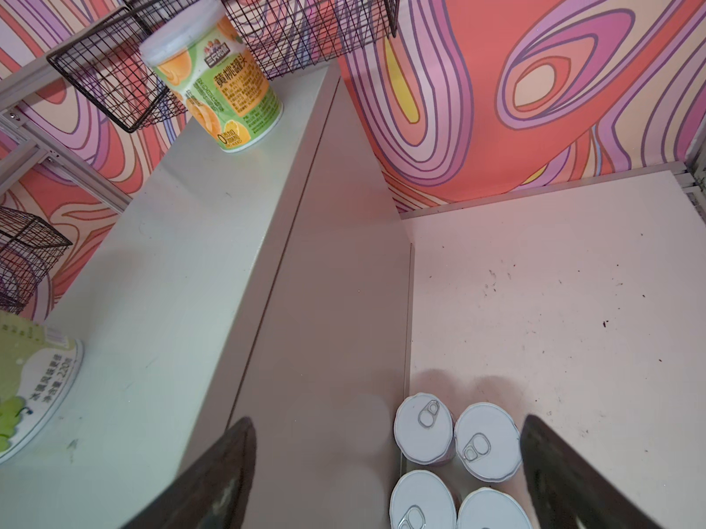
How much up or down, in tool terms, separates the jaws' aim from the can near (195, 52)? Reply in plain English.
12.0 cm up in the wrist view.
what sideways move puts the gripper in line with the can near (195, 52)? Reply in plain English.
About 13.7 cm to the left, I think.
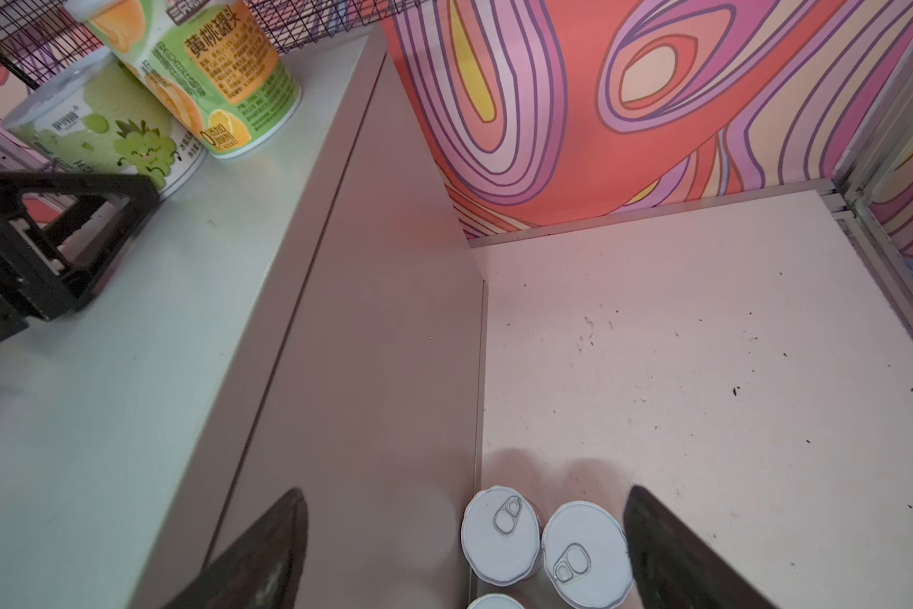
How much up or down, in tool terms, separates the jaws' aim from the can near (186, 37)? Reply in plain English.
12.0 cm up in the wrist view.
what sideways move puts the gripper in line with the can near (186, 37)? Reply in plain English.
About 13.7 cm to the left, I think.
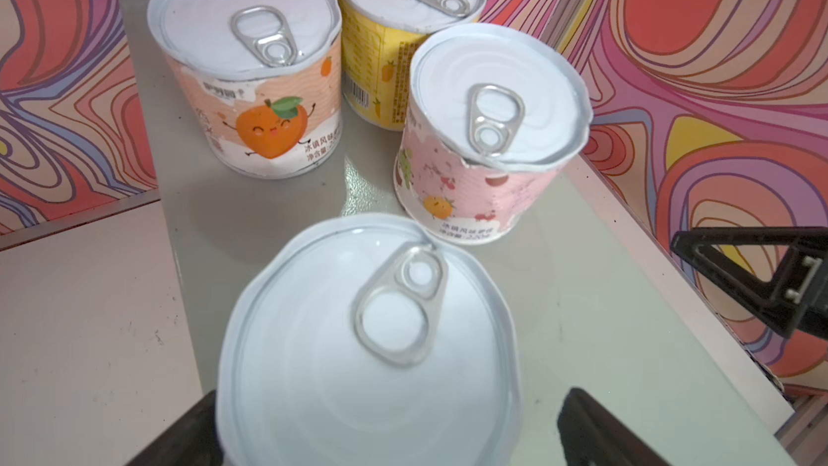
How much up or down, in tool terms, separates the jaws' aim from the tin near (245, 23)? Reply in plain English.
9.4 cm up in the wrist view.
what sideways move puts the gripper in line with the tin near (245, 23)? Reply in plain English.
About 5.8 cm to the left, I think.
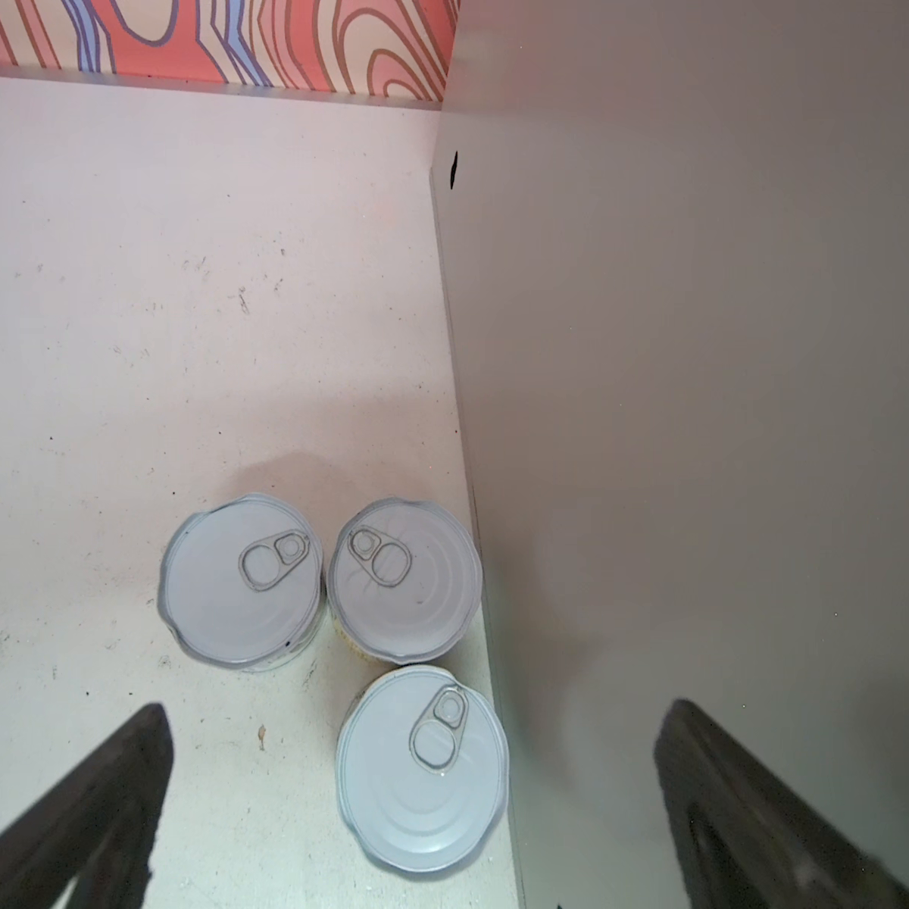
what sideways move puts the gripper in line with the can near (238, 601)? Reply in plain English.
About 7.7 cm to the left, I think.
